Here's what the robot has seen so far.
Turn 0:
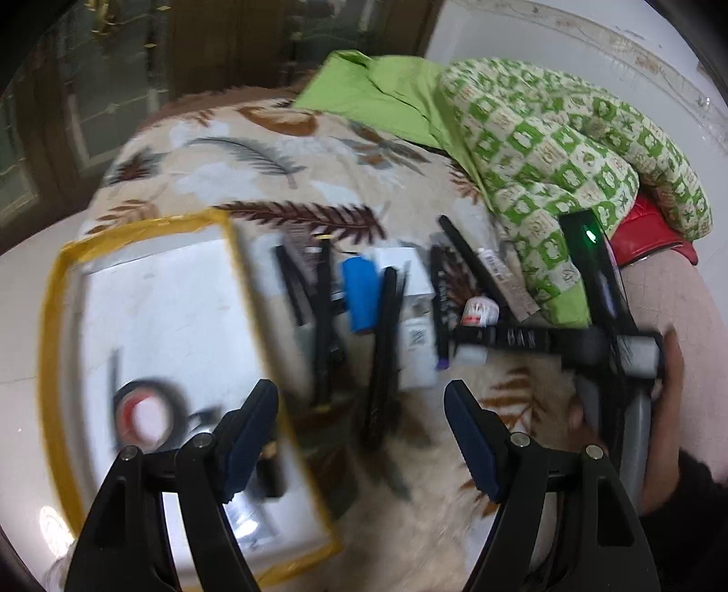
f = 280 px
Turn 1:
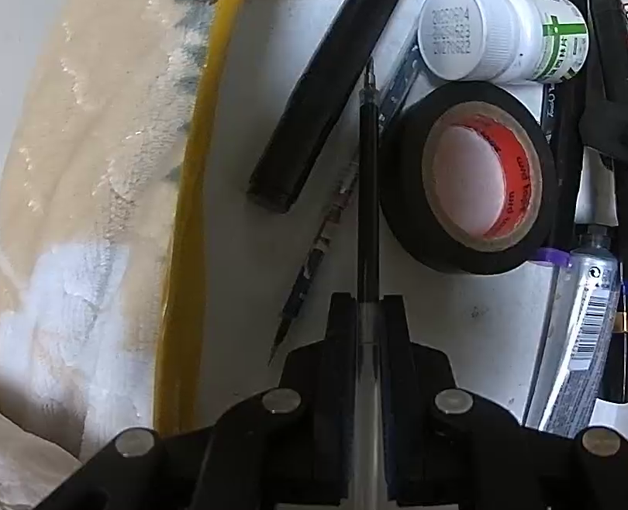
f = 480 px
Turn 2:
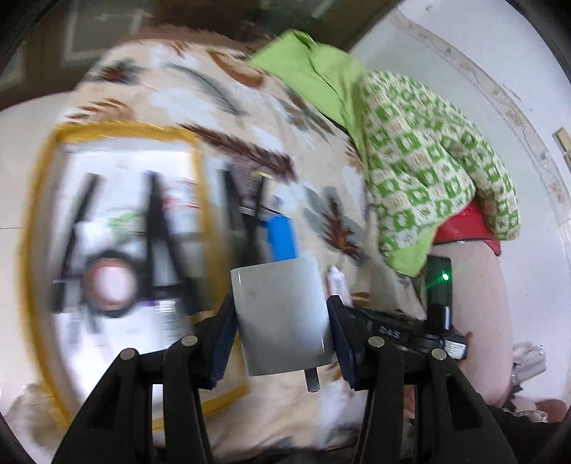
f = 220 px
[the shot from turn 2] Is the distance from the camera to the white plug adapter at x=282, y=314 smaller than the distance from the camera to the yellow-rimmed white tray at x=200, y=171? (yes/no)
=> Yes.
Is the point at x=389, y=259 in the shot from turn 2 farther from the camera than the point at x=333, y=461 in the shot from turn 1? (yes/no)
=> Yes.
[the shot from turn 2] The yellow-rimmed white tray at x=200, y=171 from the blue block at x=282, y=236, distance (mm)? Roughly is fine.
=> 121 mm.
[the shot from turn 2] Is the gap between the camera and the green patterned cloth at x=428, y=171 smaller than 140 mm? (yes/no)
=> No.
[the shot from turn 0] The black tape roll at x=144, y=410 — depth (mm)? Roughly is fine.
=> 150 mm.
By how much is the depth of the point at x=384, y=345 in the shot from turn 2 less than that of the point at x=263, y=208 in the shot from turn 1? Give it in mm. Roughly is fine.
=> 57 mm.
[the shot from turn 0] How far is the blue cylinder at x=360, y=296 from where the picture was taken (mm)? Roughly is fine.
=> 233 mm.
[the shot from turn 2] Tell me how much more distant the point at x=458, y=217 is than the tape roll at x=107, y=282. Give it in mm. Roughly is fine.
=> 237 mm.
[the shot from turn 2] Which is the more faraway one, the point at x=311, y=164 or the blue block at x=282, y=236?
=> The point at x=311, y=164.
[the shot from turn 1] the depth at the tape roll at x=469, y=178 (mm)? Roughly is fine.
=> 146 mm.
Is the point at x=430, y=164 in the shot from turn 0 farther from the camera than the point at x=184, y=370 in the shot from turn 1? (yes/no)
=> Yes.
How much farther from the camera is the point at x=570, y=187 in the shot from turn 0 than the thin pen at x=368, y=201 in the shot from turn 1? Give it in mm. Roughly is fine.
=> 135 mm.
